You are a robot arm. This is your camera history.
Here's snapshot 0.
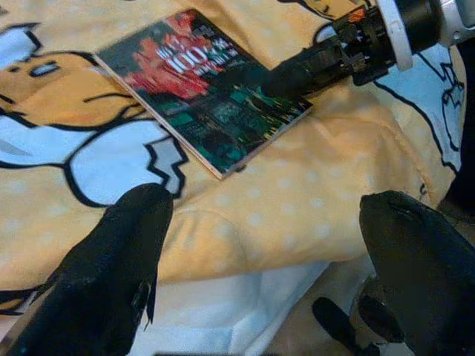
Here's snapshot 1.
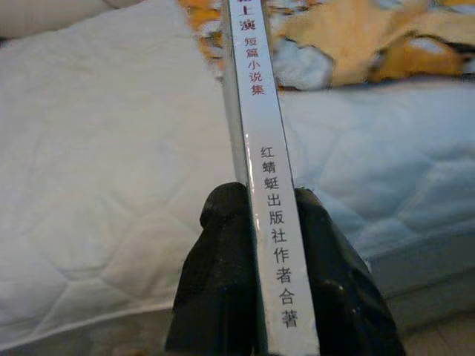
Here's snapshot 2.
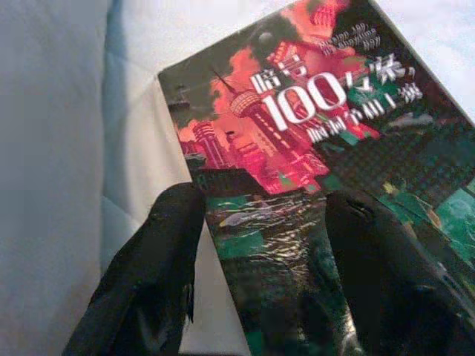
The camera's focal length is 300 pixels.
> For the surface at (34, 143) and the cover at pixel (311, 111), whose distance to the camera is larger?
cover at pixel (311, 111)
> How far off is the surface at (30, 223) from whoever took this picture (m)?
0.095
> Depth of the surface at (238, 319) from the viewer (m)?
0.127
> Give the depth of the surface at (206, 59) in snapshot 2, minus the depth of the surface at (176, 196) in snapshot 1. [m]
-0.190
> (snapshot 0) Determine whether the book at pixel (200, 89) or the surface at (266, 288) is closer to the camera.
surface at (266, 288)
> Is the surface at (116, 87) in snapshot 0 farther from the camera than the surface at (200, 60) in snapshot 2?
Yep.
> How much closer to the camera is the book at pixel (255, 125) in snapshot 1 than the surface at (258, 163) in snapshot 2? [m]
0.076
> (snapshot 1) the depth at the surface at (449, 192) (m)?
0.371
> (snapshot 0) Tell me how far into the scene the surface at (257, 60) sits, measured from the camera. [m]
0.331
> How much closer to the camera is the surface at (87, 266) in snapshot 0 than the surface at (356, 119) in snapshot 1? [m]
0.339
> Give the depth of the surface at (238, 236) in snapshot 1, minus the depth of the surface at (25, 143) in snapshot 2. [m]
-0.035
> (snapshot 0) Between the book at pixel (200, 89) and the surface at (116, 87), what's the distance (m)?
0.086
